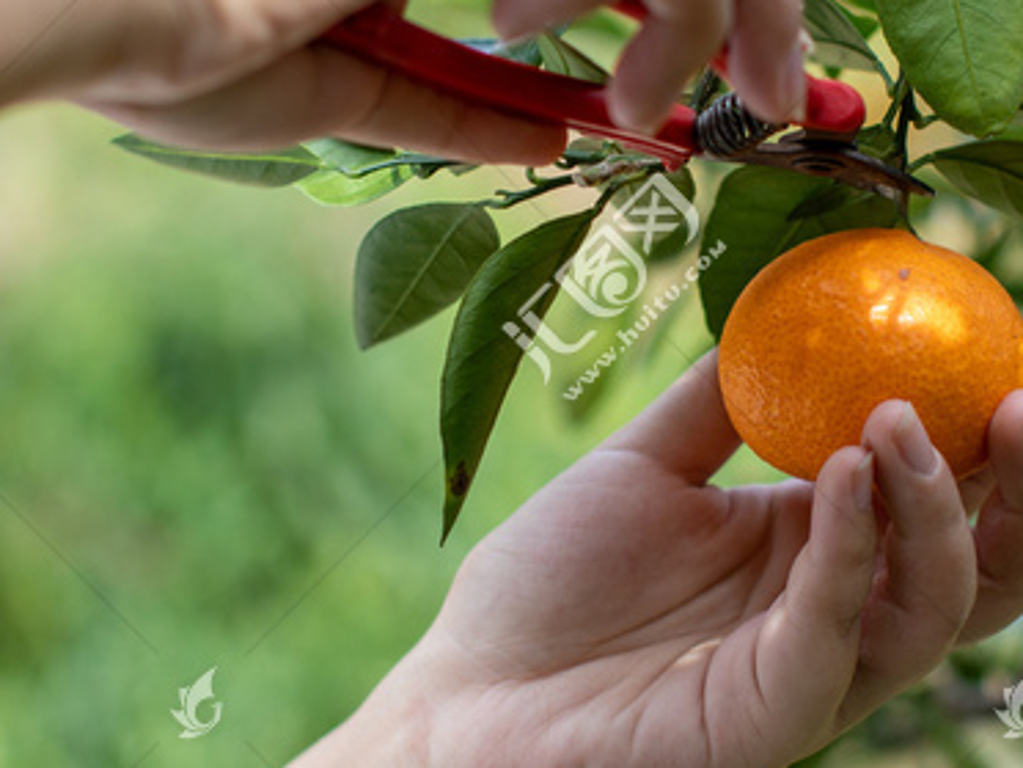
How long is the green leaf at pixel column 496, row 345 in reality?
7.9 centimeters
Estimate the distance from the camera to the green leaf at pixel column 496, row 345.
47.3 centimeters
